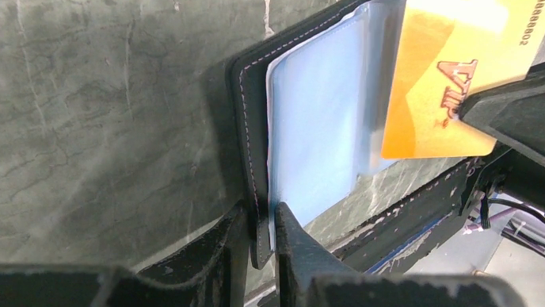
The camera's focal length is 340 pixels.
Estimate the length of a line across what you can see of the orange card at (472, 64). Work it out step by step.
True size ≈ 5.5 cm
Endpoints: (397, 52), (525, 74)
Apparent size = sqrt((525 - 397)^2 + (74 - 52)^2) = 130 px
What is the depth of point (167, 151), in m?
0.120
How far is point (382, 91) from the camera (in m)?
0.167
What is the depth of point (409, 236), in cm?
32.8
